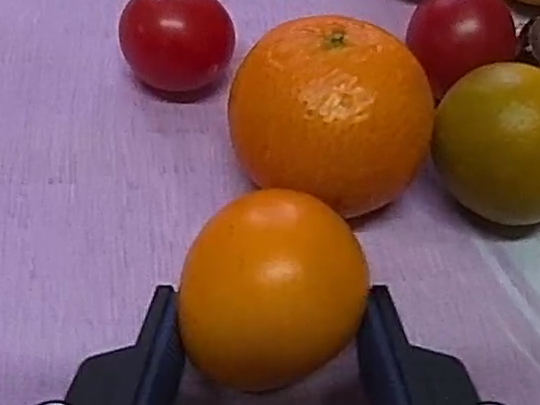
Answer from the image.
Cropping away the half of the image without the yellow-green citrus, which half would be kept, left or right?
Right.
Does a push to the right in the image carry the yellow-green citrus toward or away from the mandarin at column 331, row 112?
Away from.
